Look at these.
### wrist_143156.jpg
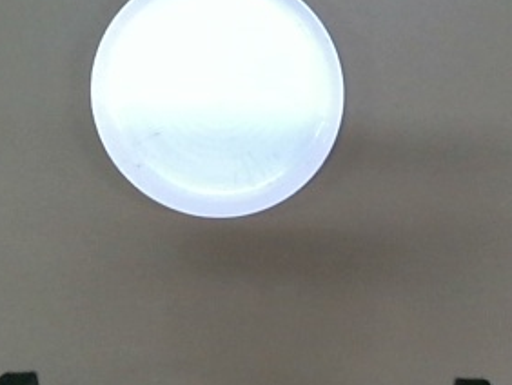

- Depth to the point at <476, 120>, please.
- 20.8 inches.
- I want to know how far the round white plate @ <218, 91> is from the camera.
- 20.6 inches.
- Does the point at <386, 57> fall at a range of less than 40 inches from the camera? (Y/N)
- Y.
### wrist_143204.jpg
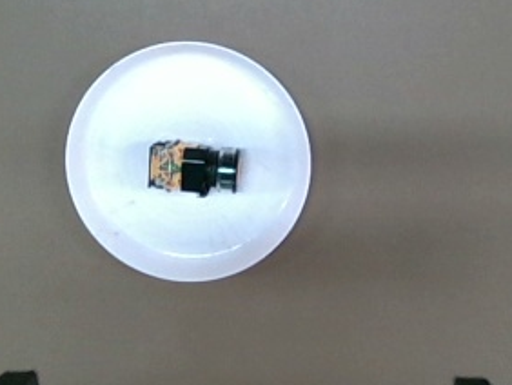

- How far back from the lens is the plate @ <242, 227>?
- 21.9 inches.
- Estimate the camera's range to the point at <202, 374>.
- 23.3 inches.
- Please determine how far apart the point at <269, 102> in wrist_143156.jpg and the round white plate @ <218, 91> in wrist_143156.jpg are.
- 1.5 inches.
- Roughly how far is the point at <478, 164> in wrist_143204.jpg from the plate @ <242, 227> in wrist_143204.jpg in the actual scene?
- 7.5 inches.
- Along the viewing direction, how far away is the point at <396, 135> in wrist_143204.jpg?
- 21.2 inches.
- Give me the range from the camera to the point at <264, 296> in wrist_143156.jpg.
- 22.5 inches.
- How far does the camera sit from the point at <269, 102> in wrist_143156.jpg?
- 20.6 inches.
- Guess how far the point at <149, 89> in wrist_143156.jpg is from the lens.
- 20.7 inches.
